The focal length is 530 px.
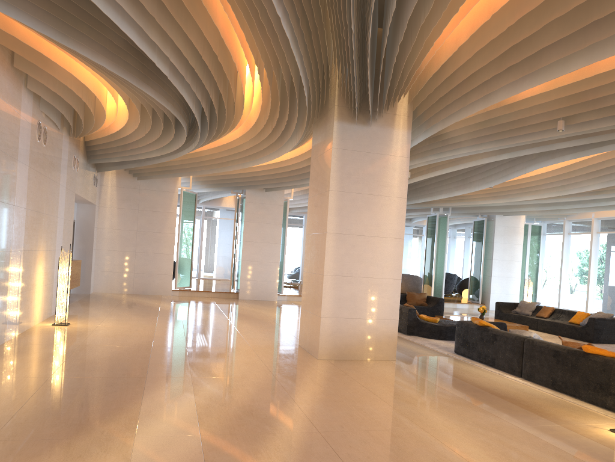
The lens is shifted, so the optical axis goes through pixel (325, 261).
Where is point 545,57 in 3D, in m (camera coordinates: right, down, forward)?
(2.22, -2.06, 5.39)

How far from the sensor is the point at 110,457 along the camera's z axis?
374cm

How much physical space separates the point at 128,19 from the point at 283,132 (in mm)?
5102

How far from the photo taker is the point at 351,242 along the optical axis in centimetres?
796

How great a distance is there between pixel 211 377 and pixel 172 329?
376 centimetres

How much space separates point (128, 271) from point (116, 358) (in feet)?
32.7

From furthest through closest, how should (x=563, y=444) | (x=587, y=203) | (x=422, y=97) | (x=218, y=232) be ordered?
(x=218, y=232) → (x=587, y=203) → (x=422, y=97) → (x=563, y=444)

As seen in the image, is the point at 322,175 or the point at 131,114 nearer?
the point at 322,175

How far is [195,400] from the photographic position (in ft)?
17.4

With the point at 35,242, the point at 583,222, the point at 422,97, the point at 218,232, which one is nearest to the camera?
the point at 422,97

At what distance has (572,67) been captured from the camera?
5.26m

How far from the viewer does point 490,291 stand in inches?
774

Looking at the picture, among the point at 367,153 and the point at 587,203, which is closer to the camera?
the point at 367,153

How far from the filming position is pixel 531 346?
7219 millimetres

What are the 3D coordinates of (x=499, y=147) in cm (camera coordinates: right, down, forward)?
(289, -189, 885)

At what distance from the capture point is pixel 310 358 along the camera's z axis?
7.93 meters

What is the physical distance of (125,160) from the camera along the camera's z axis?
12746mm

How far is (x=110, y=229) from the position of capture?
53.2 ft

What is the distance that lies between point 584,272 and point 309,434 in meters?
17.1

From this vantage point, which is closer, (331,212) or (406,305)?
(331,212)

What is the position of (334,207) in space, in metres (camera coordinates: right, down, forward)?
(0.13, -0.80, 7.88)

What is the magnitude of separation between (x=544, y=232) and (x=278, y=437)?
62.4 ft

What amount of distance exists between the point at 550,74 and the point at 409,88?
8.08 ft
